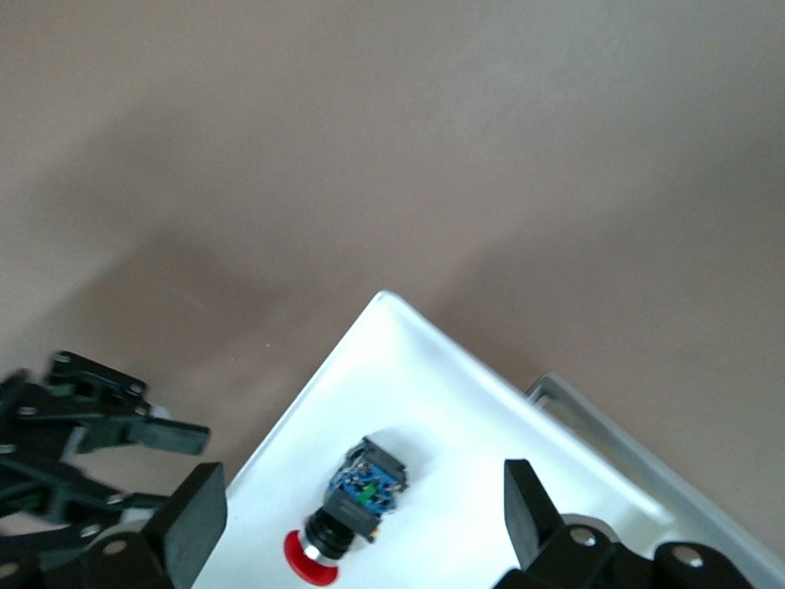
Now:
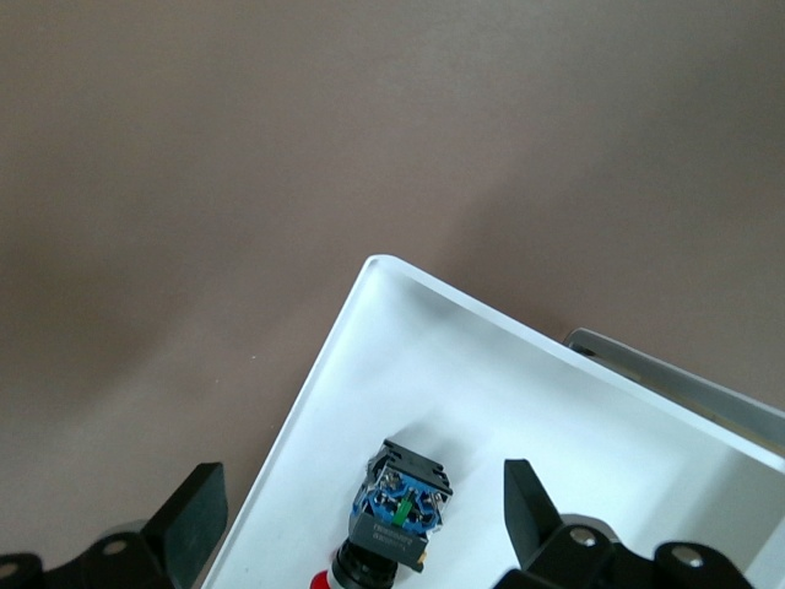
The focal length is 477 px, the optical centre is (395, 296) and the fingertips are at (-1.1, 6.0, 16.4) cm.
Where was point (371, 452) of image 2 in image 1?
[351, 443]
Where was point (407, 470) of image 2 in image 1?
[377, 463]
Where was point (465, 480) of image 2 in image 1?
[421, 480]
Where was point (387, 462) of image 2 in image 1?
[363, 453]
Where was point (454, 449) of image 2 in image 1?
[416, 455]
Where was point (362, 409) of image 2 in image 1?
[351, 407]
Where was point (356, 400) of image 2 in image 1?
[345, 402]
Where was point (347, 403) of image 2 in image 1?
[338, 403]
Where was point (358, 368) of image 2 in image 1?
[353, 379]
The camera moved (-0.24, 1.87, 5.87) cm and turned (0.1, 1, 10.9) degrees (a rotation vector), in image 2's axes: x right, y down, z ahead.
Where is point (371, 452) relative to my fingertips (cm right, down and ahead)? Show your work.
Match in image 1: (351, 443)
Lens distortion: small
With the camera's turn undone = (351, 443) rotated by (-0.1, -1, -10.9) degrees = (371, 451)
Shift in y = 451 − 452 = -1 px, too small to triangulate
Estimated depth ≈ 23.4 cm
Right of the camera = (x − centre x) × depth / focal length = (371 − 395) × 23.4 / 477 = -1.2 cm
Down from the camera = (y − centre y) × depth / focal length = (452 − 296) × 23.4 / 477 = 7.7 cm
Offset = (right, down, depth) − fingertips = (-1.2, 7.7, 23.4) − (-1.1, 6.0, 16.4) = (-0.1, 1.7, 7.0) cm
Between the fingers? no
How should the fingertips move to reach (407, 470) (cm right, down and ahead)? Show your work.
Match in image 1: (377, 463)
Lens distortion: small
With the camera's turn undone = (377, 463) rotated by (-0.1, -1, -10.9) degrees = (401, 465)
Shift in x = 401 − 407 = -6 px, too small to triangulate
Estimated depth ≈ 21.0 cm
Right of the camera = (x − centre x) × depth / focal length = (407 − 395) × 21.0 / 477 = 0.5 cm
Down from the camera = (y − centre y) × depth / focal length = (470 − 296) × 21.0 / 477 = 7.7 cm
Offset = (right, down, depth) − fingertips = (0.5, 7.7, 21.0) − (-1.1, 6.0, 16.4) = (1.6, 1.7, 4.6) cm
Between the fingers? no
